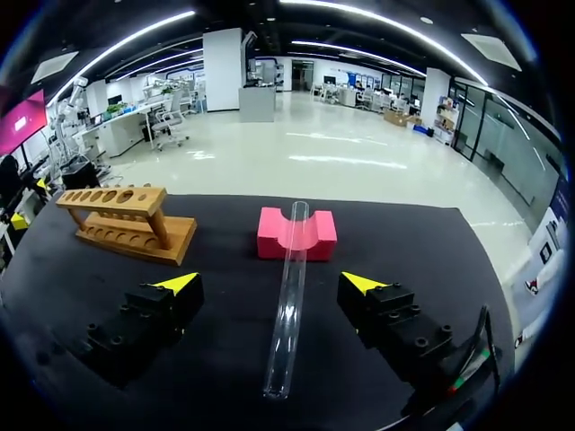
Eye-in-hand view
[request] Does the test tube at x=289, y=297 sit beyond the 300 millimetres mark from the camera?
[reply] No.
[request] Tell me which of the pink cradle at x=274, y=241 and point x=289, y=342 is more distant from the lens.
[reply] pink cradle at x=274, y=241
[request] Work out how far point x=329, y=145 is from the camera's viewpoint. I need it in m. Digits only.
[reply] 2.636
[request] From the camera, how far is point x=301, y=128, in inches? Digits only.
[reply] 124.7
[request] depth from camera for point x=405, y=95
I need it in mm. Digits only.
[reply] 4396
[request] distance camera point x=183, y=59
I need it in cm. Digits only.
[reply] 403.2
